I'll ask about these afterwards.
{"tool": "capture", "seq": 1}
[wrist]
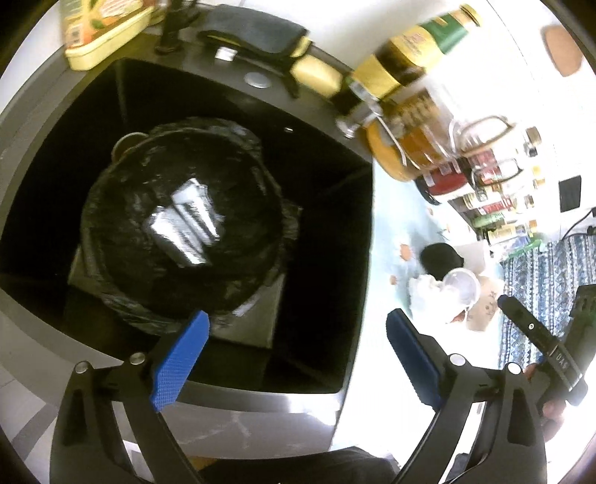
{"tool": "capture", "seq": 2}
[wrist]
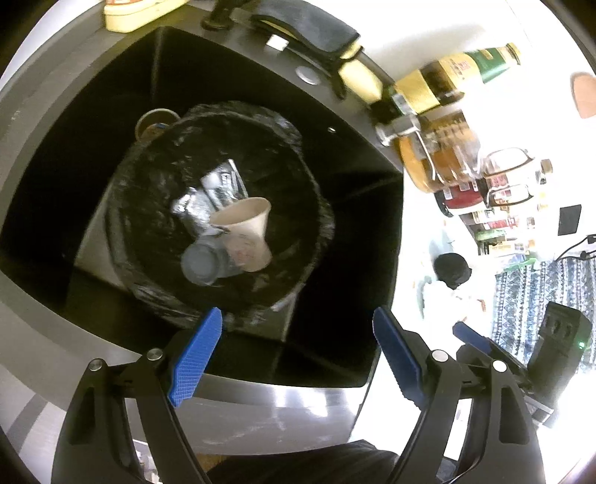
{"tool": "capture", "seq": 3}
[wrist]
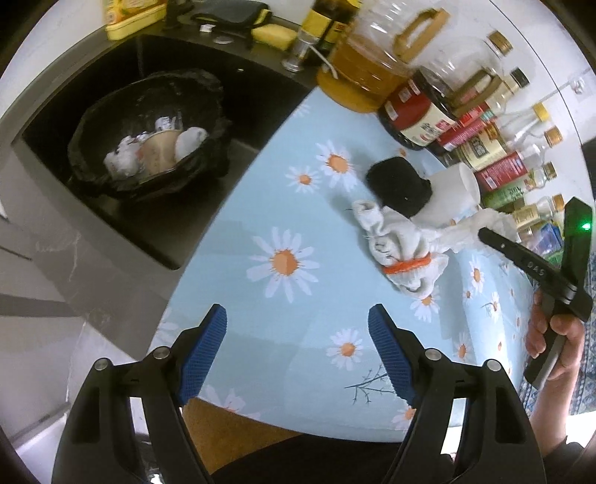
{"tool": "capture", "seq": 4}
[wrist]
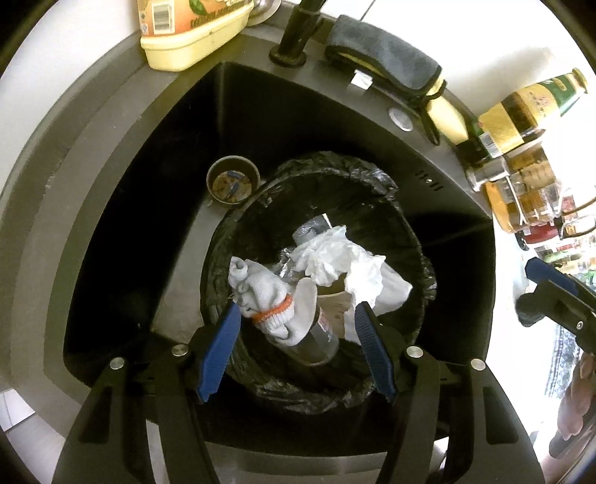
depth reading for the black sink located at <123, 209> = 13.5 centimetres
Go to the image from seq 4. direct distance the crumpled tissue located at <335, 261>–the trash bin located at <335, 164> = 10.6 centimetres
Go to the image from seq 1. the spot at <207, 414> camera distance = 15.0 centimetres
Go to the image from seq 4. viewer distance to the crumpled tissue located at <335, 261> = 23.8 centimetres
